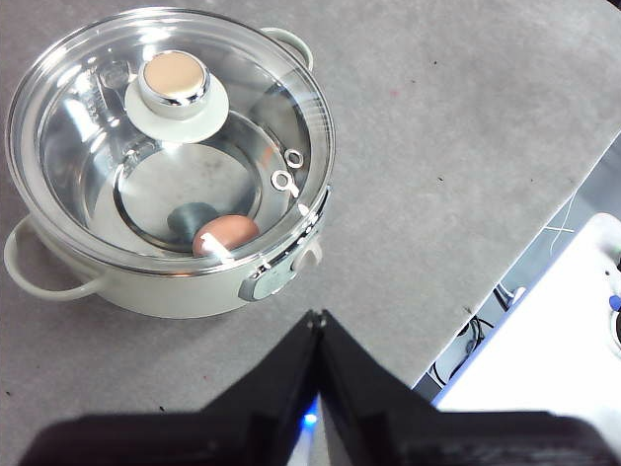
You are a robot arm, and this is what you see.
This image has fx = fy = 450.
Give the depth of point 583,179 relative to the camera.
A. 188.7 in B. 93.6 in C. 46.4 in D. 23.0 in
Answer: D.
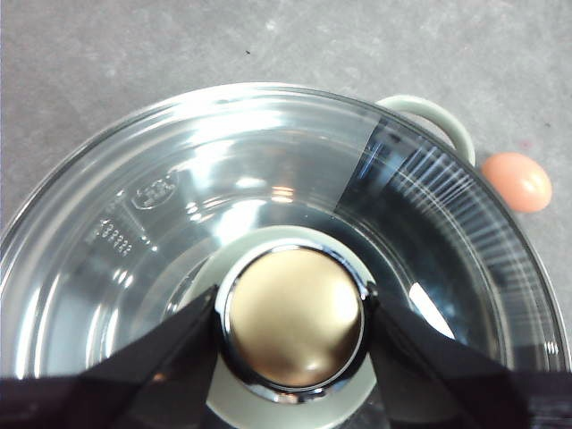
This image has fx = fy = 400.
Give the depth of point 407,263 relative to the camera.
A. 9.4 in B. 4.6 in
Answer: A.
